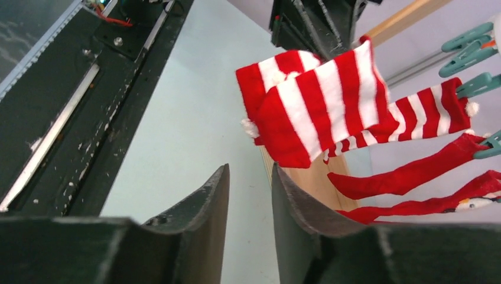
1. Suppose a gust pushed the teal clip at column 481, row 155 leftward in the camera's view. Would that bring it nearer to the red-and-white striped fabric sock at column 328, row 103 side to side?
yes
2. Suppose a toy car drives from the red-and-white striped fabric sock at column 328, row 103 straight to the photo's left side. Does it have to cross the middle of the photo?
yes
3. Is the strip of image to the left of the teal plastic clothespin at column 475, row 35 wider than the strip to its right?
yes
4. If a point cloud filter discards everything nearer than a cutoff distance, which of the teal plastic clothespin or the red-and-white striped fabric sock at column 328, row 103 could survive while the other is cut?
the teal plastic clothespin
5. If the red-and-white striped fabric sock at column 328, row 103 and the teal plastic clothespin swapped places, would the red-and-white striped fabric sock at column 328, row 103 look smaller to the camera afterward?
yes
